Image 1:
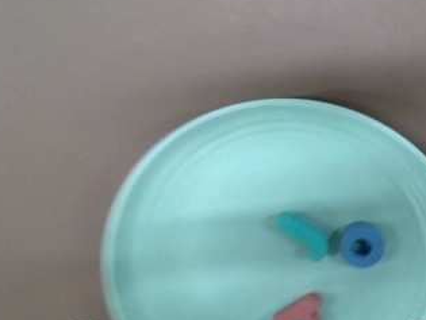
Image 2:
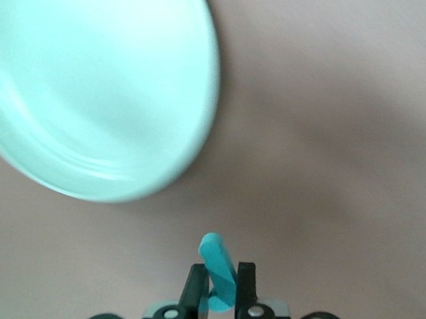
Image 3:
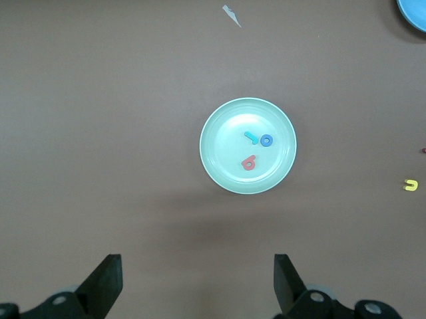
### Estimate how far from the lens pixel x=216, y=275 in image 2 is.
152 mm

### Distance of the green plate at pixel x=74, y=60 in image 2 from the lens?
255 mm

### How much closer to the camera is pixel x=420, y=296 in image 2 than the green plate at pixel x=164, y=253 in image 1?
64 mm

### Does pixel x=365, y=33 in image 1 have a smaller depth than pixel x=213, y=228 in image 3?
Yes

